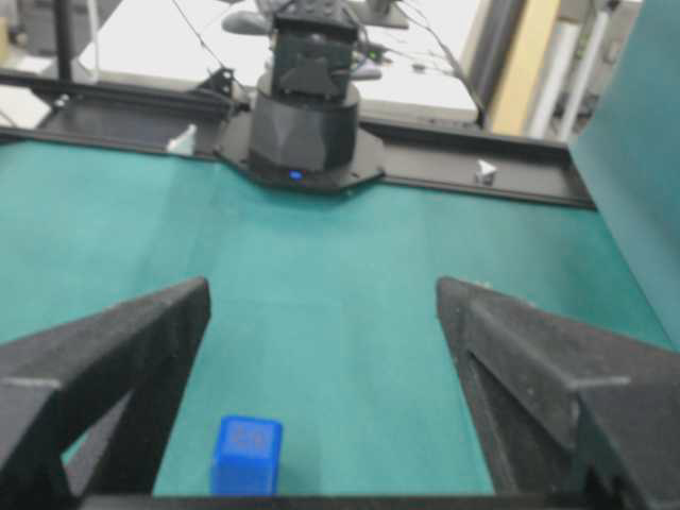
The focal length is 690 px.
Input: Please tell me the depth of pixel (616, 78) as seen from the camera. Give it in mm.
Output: The depth is 799 mm.
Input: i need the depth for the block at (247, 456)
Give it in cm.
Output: Depth: 41.3 cm.
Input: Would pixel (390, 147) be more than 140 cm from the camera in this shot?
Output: Nope
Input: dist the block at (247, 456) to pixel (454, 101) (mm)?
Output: Somewhere around 741 mm.
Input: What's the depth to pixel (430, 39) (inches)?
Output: Maybe 49.0 in.
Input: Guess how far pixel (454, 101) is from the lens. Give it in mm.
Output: Roughly 1021 mm.
